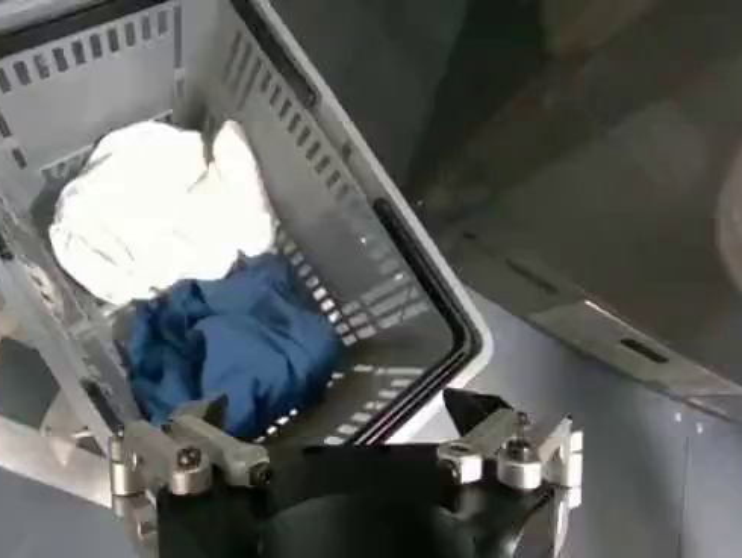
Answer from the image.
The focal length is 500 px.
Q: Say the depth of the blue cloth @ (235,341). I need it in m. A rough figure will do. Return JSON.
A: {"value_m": 0.46}
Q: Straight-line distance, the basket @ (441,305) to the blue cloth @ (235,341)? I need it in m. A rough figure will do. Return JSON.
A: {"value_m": 0.19}
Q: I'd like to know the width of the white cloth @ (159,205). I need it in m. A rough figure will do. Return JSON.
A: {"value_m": 0.21}
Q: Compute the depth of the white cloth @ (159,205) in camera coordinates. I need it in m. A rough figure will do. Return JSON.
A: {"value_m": 0.52}
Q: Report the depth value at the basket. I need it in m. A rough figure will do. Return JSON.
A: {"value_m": 0.44}
